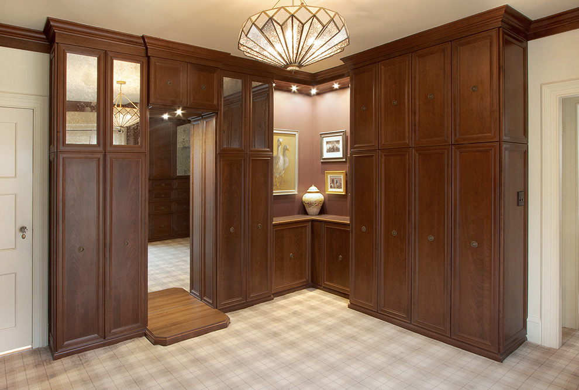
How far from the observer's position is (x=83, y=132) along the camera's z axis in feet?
10.6

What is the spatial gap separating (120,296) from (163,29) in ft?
7.99

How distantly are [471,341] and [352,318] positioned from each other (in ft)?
3.85

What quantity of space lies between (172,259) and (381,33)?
5.02 metres

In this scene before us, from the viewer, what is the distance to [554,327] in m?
3.22

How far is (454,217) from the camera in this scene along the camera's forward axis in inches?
129

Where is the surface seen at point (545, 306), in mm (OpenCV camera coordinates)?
(2247, 979, 3260)

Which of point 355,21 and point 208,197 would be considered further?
point 208,197

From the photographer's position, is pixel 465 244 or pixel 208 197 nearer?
pixel 465 244

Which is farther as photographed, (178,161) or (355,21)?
(178,161)

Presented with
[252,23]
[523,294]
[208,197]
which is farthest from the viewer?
[208,197]

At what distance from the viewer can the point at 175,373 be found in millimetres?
2840

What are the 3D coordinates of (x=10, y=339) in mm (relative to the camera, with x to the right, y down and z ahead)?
(-2416, 1250, 3219)

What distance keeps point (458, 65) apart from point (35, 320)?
14.3ft

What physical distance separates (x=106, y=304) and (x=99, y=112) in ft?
5.63

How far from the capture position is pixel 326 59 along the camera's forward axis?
4.20 m

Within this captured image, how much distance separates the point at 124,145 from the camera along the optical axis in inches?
134

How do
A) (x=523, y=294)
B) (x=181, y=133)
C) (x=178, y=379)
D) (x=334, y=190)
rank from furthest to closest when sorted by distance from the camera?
(x=181, y=133)
(x=334, y=190)
(x=523, y=294)
(x=178, y=379)

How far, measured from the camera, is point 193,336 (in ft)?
11.5

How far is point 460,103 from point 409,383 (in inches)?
90.8

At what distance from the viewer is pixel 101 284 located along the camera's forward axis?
3326 millimetres

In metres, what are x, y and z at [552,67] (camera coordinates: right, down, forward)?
(2.24, -1.09, 3.17)

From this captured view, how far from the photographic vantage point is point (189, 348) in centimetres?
328
